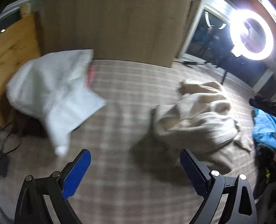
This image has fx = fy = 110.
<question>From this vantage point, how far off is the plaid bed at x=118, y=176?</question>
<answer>Approximately 19.3 centimetres</answer>
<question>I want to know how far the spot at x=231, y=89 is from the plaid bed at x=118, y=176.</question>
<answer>Approximately 65.0 centimetres</answer>
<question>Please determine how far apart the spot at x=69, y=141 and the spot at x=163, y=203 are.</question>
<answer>Approximately 24.0 centimetres</answer>
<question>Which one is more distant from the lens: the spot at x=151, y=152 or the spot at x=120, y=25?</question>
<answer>The spot at x=120, y=25</answer>
